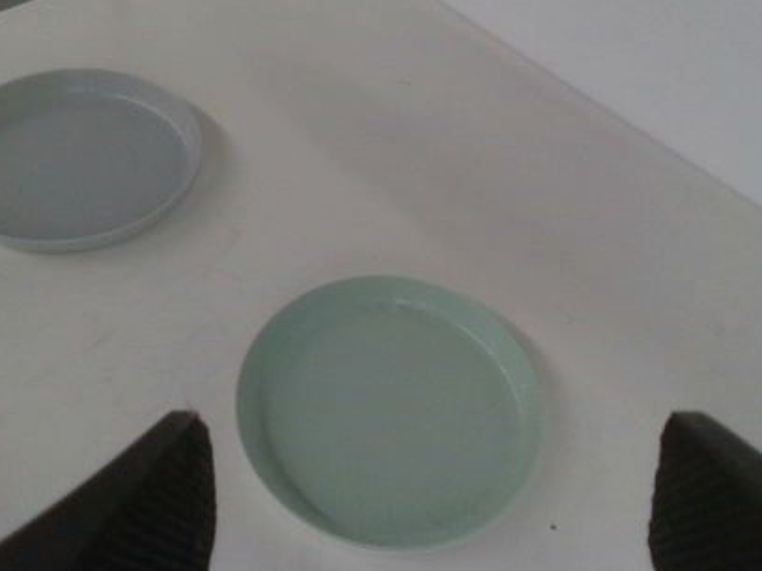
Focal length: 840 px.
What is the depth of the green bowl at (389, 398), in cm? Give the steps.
Physical size ~ 18.5 cm
Edge pixels: (238, 413), (540, 413)
Size in the image = 540 - 238 = 302 px
Distance from the camera = focal length * physical size / size in the image = 840 * 18.5 / 302 = 51.5 cm
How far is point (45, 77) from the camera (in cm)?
67.3
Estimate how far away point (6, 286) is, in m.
0.567
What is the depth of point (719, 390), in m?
0.561
